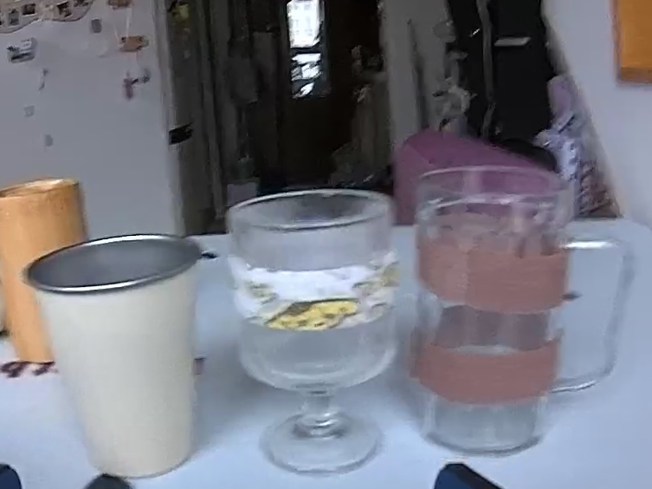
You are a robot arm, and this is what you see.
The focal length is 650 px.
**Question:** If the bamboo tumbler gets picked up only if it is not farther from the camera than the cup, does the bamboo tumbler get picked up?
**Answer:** no

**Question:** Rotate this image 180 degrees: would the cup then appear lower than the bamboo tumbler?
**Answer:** no

